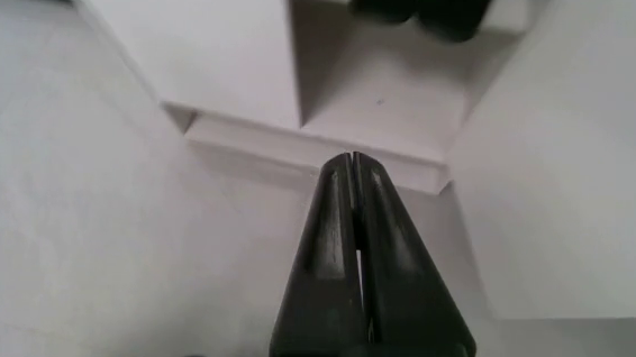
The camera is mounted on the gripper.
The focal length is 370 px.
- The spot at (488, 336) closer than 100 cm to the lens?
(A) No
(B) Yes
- (B) Yes
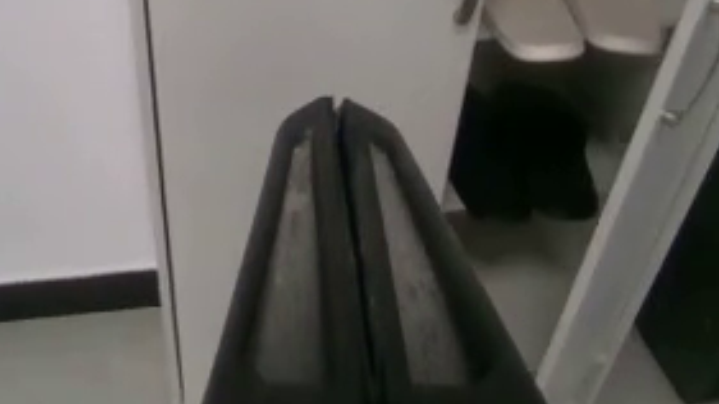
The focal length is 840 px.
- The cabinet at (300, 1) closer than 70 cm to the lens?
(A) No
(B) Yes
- (B) Yes
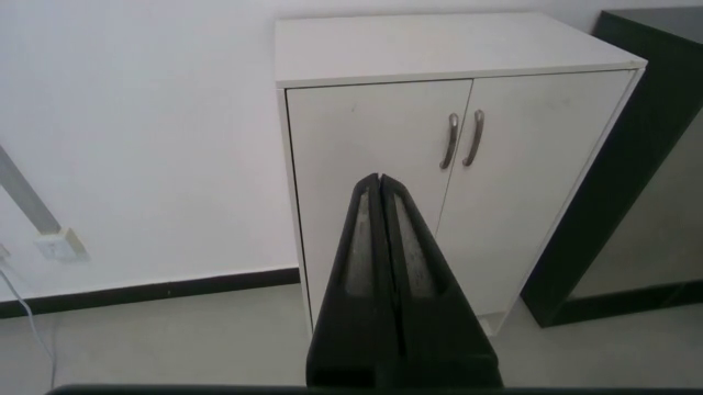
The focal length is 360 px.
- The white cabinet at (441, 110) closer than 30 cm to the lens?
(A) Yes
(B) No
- (B) No
